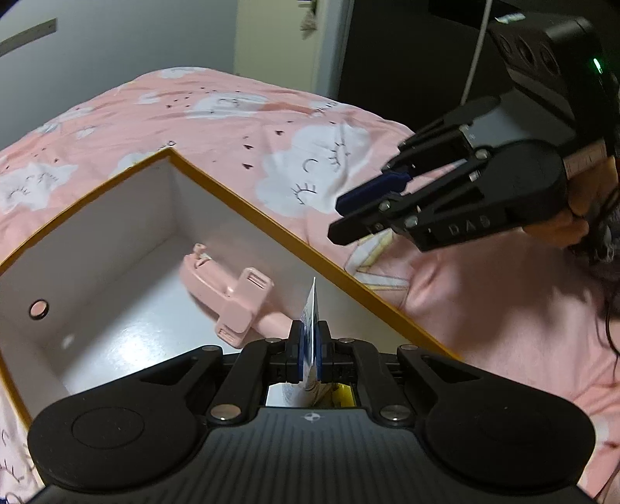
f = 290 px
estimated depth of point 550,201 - 9.3 centimetres
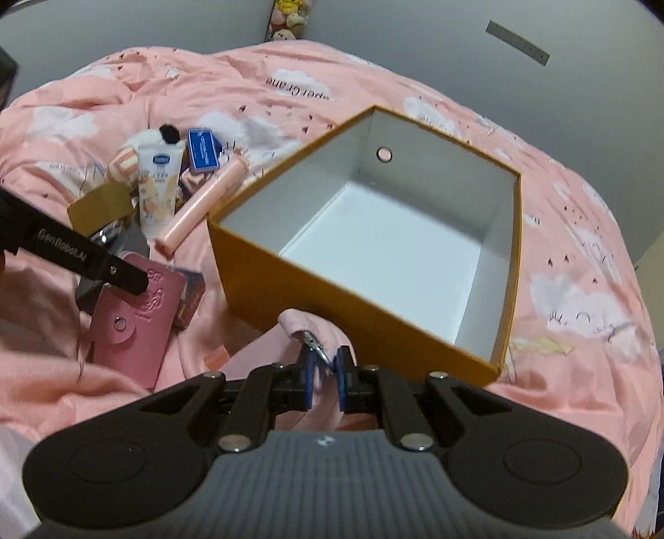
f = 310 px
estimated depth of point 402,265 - 35.7 centimetres
